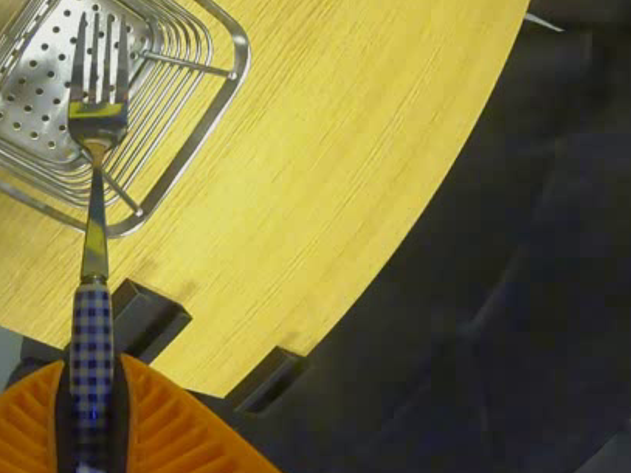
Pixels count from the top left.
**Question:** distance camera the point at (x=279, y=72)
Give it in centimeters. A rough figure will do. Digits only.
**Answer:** 30

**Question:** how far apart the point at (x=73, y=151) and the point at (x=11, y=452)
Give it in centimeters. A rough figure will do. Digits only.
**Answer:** 21

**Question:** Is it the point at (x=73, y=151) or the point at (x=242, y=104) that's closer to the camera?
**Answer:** point at (x=73, y=151)

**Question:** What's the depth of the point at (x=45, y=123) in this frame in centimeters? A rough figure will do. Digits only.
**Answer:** 23

